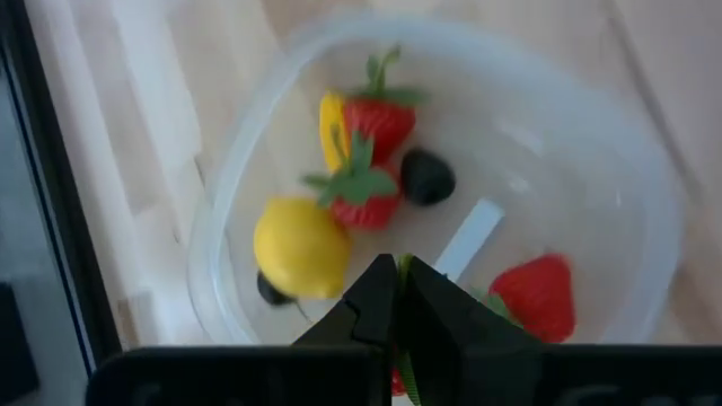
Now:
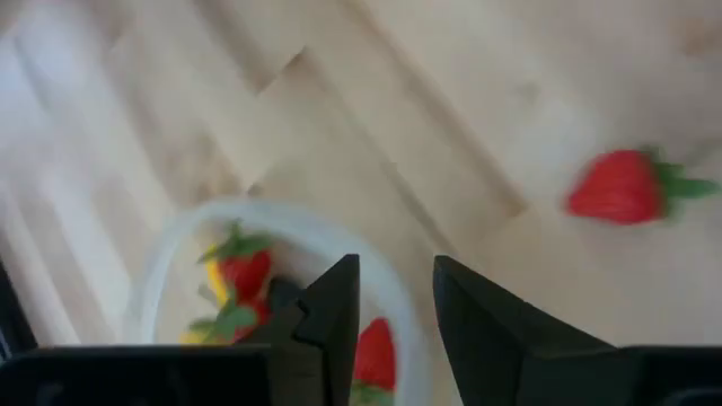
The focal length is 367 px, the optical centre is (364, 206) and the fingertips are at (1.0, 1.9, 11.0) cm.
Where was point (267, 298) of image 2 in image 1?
[403, 173]
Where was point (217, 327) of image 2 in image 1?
[335, 191]
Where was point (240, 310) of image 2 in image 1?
[375, 175]
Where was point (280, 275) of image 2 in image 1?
[419, 150]
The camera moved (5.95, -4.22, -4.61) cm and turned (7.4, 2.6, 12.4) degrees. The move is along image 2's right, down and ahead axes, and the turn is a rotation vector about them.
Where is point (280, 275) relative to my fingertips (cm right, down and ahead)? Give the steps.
Match in image 1: (419, 150)
Lens distortion: small
With the camera's turn undone = (419, 150) rotated by (-7.4, -2.6, -12.4) degrees = (394, 189)
Shift in x = 394 - 280 = 114 px
Pixels from centre = 394 - 364 = 30 px
Depth = (focal length × move right - pixels from centre × move ahead) / shift = (367 × 5.95 - 30 × (-4.61)) / 114 = (2183.65 - (-138.3)) / 114 = 2321.95 / 114 = 20.4 cm
Right of the camera = (x - centre x) × depth / focal length = (280 - 364) × 20.4 / 367 = -4.7 cm
Down from the camera = (y - centre y) × depth / focal length = (275 - 206) × 20.4 / 367 = 3.8 cm
From the fingertips = (right, down, depth) - fingertips = (-4.7, 3.8, 20.4) - (1.0, 1.9, 11.0) = (-5.7, 1.9, 9.4) cm
If I closed now, would that point be between the fingertips? no
